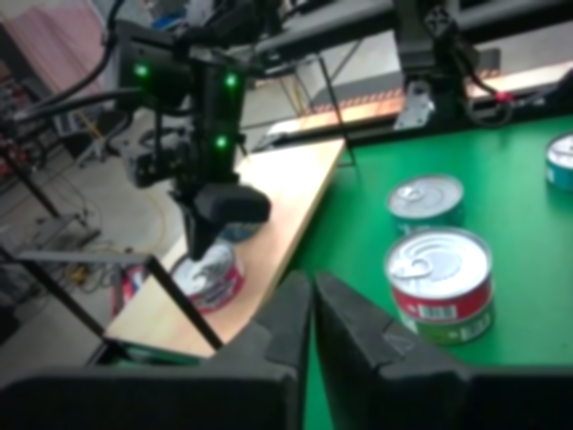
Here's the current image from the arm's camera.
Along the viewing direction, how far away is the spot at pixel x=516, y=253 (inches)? 15.1 inches.
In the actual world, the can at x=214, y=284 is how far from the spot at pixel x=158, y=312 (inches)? 3.8 inches.
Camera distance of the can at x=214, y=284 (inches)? 15.9 inches.
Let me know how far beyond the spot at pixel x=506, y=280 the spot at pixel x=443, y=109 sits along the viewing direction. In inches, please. 9.3 inches.
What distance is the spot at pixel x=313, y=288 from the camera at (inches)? 3.7 inches.
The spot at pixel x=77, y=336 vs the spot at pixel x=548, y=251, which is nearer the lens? The spot at pixel x=548, y=251.
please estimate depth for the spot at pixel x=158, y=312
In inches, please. 17.7 inches.
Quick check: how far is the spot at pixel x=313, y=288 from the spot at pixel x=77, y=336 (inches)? 90.4 inches.
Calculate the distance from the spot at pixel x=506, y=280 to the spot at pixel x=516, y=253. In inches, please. 1.4 inches.
